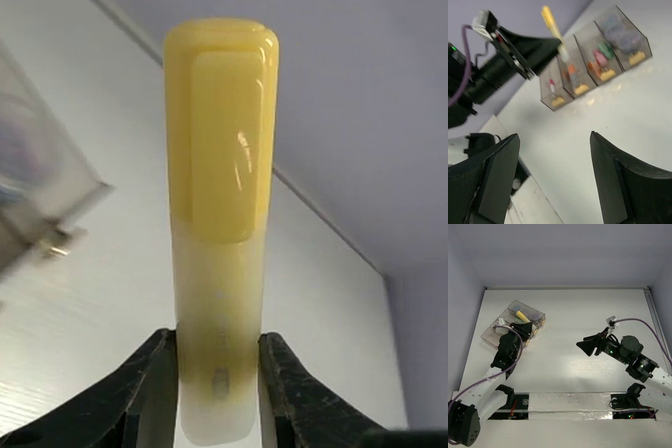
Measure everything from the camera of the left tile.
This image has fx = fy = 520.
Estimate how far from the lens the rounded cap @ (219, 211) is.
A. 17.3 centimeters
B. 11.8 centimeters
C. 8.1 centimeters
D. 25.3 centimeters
B. 11.8 centimeters
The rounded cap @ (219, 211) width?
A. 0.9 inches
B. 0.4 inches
A. 0.9 inches
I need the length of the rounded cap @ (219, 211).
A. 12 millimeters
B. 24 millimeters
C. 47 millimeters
C. 47 millimeters
